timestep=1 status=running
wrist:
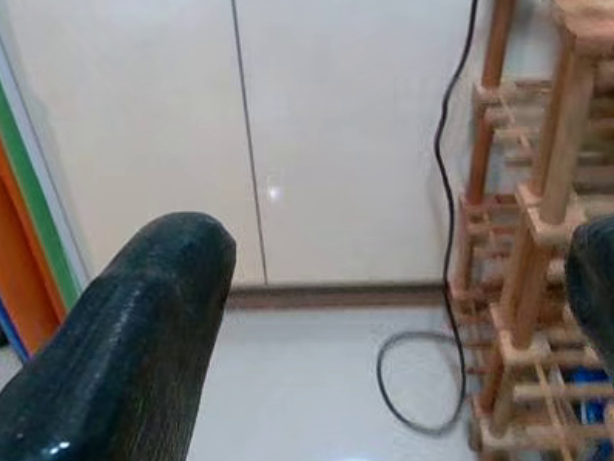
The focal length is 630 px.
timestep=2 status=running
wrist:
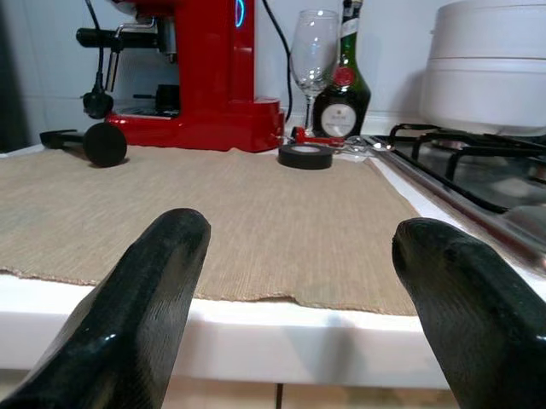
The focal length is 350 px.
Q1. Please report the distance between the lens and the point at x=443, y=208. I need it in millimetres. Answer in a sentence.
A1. The depth of the point at x=443, y=208 is 302 mm.

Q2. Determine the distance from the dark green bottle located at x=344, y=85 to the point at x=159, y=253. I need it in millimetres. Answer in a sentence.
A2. As the crow flies, the dark green bottle located at x=344, y=85 to the point at x=159, y=253 is 554 mm.

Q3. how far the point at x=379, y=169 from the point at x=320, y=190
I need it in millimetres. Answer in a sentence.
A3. distance from the point at x=379, y=169 to the point at x=320, y=190 is roughly 132 mm

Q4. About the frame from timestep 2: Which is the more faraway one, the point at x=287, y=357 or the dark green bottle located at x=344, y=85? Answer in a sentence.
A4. Between the point at x=287, y=357 and the dark green bottle located at x=344, y=85, the more distant from the lens is the dark green bottle located at x=344, y=85.

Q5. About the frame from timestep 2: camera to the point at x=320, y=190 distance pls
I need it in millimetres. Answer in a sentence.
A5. The depth of the point at x=320, y=190 is 337 mm.

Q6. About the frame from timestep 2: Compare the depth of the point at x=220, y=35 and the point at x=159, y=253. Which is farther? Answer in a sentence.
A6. Comparing the point at x=220, y=35 with the point at x=159, y=253, the object at greater depth is the point at x=220, y=35.

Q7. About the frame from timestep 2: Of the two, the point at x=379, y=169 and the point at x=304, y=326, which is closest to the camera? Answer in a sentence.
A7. Between the point at x=379, y=169 and the point at x=304, y=326, the one more in the foreground is the point at x=304, y=326.

